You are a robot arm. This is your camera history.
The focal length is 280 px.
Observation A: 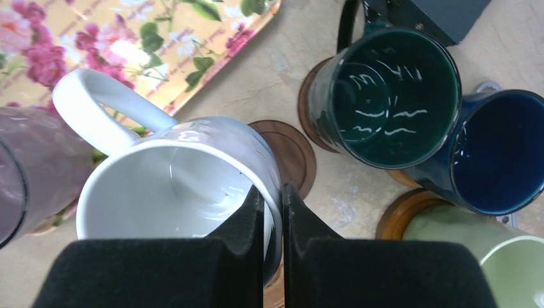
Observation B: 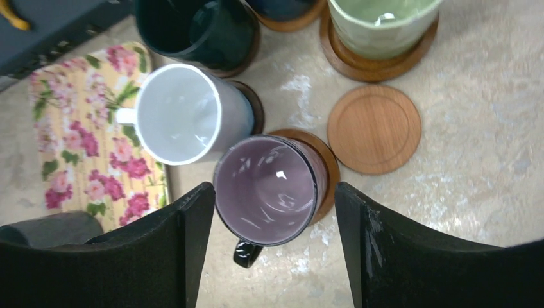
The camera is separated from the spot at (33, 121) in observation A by 184 millimeters.
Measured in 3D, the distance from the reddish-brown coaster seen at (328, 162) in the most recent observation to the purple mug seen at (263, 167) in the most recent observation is 70 millimeters.
